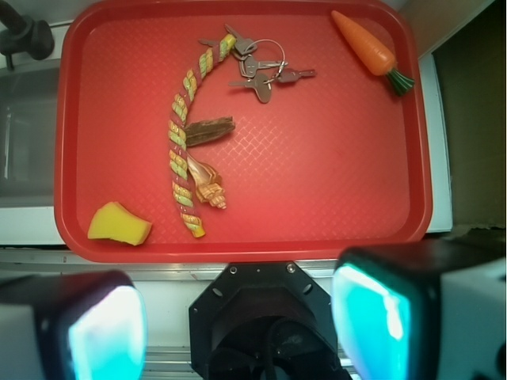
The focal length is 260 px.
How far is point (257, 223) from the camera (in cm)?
28.2
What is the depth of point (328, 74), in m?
0.296
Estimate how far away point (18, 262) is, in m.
0.277
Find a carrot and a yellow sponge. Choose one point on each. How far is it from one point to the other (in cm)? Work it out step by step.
Carrot: at (366, 44), depth ≈ 28.0 cm
Yellow sponge: at (118, 224), depth ≈ 26.1 cm
Offset across the image ≈ 33.0 cm
Depth offset = 28.0 − 26.1 = 1.9 cm
Distance = √(offset across the image² + depth offset²) = √(33.0² + 1.9²) = 33.1 cm
